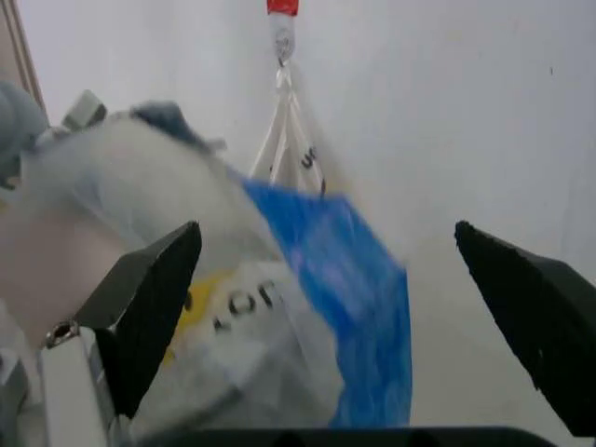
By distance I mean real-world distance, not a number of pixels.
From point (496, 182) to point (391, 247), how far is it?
0.571 ft

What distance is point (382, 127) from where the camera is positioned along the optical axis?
0.496m

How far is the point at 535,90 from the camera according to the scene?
39.9 cm

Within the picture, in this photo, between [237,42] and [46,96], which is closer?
[237,42]

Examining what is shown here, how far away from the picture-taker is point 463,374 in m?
0.525

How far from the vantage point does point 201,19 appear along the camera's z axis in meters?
0.589

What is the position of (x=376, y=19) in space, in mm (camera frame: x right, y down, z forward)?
(125, -239, 461)

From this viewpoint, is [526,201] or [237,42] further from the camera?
[237,42]

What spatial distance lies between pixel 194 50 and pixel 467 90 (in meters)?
0.505

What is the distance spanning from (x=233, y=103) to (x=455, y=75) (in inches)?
15.60

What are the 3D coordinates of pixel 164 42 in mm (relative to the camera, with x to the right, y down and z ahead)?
(-279, -294, 639)

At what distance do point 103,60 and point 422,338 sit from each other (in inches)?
33.52

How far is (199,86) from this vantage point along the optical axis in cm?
62.9

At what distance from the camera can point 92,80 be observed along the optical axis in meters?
0.762

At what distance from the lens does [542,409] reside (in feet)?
1.580

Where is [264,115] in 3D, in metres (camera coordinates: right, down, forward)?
(-0.058, -0.159, 0.579)

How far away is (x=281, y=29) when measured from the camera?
0.527 metres

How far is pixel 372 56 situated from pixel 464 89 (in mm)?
141

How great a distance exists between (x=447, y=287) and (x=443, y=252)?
0.152ft

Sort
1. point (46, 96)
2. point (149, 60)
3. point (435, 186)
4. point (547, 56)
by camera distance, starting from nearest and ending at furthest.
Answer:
point (547, 56) < point (435, 186) < point (149, 60) < point (46, 96)

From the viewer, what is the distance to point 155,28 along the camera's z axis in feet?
2.098

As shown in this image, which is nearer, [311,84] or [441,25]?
[441,25]

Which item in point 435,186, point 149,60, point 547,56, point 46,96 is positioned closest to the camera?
point 547,56
